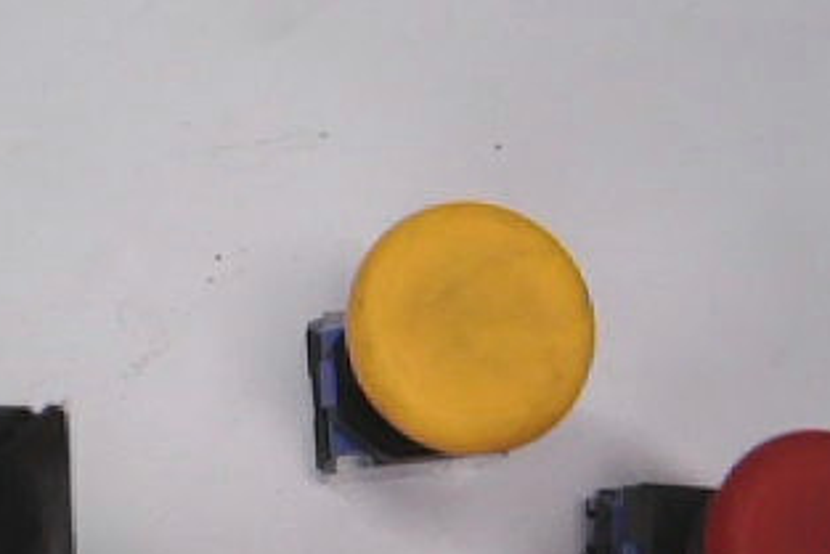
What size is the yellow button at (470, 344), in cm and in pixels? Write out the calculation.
Physical span ≈ 3.8 cm
Edges: (470, 202), (470, 451)
Apparent span = 451 − 202 = 249 px
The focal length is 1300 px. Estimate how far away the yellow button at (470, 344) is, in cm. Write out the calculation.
Depth = focal length × physical span ÷ apparent span = 1300 × 3.8 ÷ 249 = 19.8 cm
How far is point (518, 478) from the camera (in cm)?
26.7
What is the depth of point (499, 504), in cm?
26.4
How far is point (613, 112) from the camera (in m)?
0.299
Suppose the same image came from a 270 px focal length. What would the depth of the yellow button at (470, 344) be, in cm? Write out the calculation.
Depth = focal length × physical span ÷ apparent span = 270 × 3.8 ÷ 249 = 4.1 cm
